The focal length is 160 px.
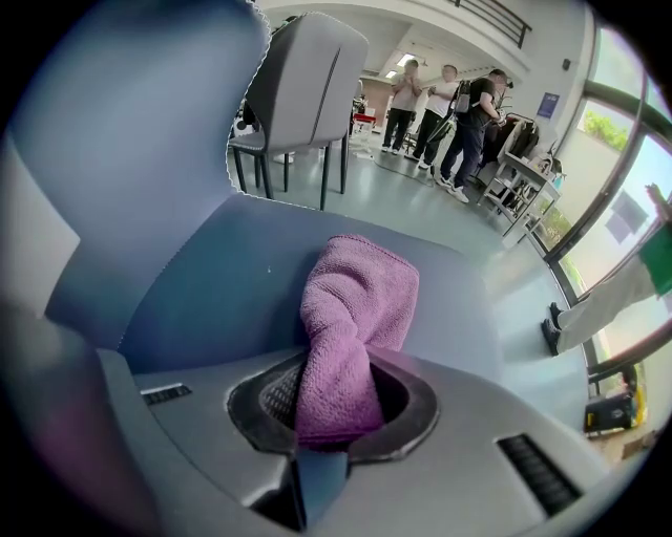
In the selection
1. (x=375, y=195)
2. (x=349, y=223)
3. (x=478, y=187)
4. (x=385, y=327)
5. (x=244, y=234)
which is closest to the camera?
(x=385, y=327)

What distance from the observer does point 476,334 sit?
128 mm

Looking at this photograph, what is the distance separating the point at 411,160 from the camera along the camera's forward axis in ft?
6.939

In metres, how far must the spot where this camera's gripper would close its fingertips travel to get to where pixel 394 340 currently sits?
0.045

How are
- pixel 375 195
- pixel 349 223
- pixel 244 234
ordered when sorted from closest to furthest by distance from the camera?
pixel 244 234
pixel 349 223
pixel 375 195

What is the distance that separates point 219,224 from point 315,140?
0.533 meters

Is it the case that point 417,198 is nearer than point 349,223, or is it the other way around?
point 349,223

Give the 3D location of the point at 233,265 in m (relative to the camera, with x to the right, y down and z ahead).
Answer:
(-0.098, 0.000, 0.129)

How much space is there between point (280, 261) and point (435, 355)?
16.2cm

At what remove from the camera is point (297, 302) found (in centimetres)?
12.3

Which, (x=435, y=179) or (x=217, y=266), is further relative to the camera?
(x=435, y=179)

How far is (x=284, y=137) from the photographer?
0.384 metres

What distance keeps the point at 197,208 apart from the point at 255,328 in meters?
0.156

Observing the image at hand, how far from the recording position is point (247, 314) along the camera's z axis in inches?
4.30

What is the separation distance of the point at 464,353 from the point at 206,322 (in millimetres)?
229

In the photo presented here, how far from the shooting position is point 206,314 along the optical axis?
10.1 centimetres

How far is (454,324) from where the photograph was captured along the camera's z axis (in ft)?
0.433

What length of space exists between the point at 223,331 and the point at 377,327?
0.114m

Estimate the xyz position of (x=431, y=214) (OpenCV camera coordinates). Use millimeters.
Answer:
(716, -406, 1103)

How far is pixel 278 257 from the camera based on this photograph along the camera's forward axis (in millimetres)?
143

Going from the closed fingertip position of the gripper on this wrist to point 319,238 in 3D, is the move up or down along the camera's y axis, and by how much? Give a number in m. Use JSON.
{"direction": "up", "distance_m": 0.082}

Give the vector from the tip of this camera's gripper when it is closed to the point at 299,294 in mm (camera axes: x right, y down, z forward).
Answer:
(-26, -30, 21)

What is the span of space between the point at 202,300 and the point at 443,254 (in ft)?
0.883

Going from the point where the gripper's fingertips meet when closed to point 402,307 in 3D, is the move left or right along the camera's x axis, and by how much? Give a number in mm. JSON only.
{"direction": "right", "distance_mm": 52}

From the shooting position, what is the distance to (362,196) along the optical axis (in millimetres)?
1093

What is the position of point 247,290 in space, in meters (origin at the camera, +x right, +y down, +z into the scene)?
(-0.077, 0.020, 0.120)
